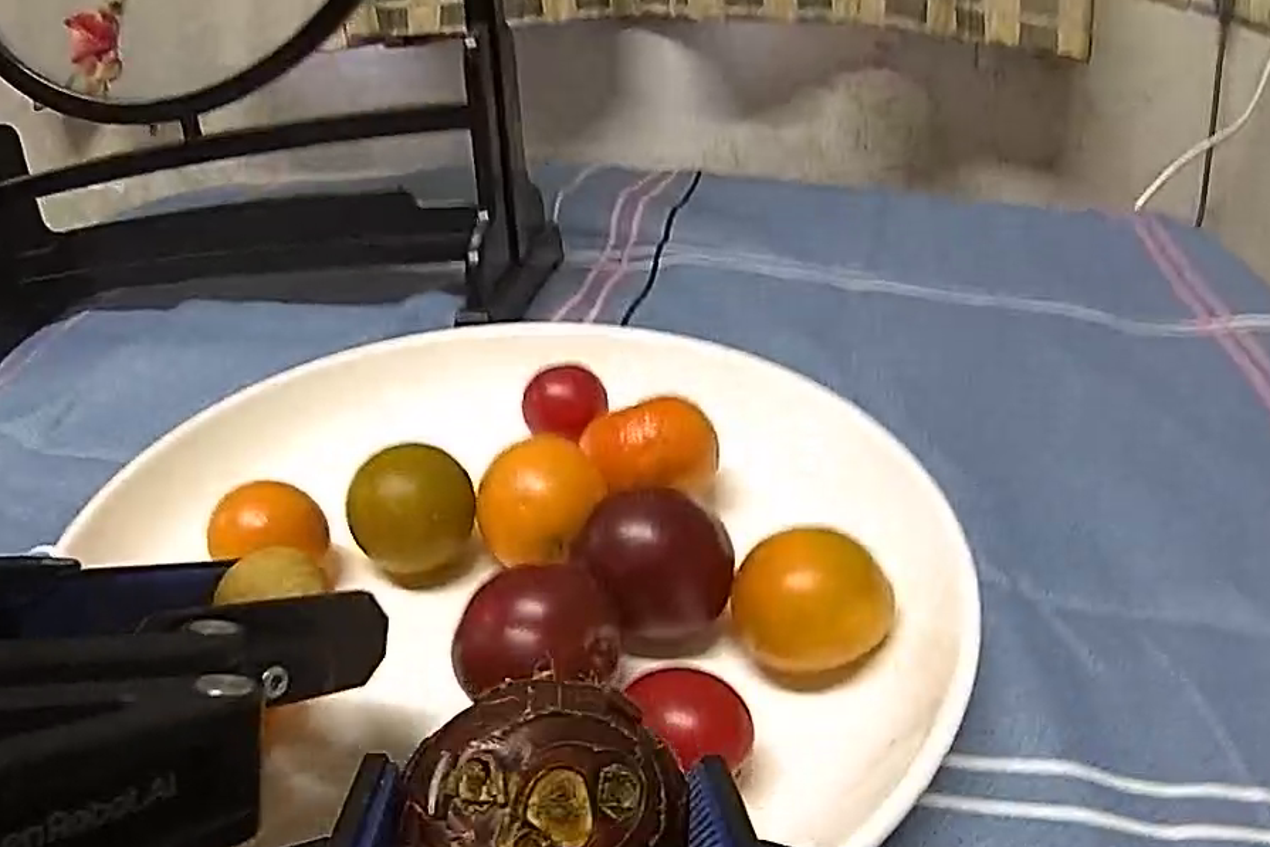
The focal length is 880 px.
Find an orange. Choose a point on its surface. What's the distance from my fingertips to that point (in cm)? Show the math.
Where the fingertips would meet: at (554, 796), depth ≈ 12.9 cm
Orange: at (538, 491), depth ≈ 23.4 cm
Forward = object depth − fingertip depth = 23.4 − 12.9 = 10.5 cm
Right of the fingertips ≈ -0.3 cm
Down from the fingertips ≈ -5.4 cm
Straight-line distance = √(forward² + right² + down²) = √(10.5² + (-0.3)² + (-5.4)²) = 11.8 cm
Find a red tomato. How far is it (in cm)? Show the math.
Location: (696, 715)
Edge pixels: (660, 668), (739, 768)
Span in the image = √((739 − 660)² + (768 − 668)²) = 127 px
Actual span ≈ 2.6 cm
Depth = focal length × actual span / span in the image = 880 × 2.6 / 127 = 18.0 cm
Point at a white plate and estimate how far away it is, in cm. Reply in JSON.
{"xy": [845, 759], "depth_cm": 18.5}
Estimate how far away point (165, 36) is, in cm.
36.5
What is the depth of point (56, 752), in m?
0.07
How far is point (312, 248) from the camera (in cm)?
42.3
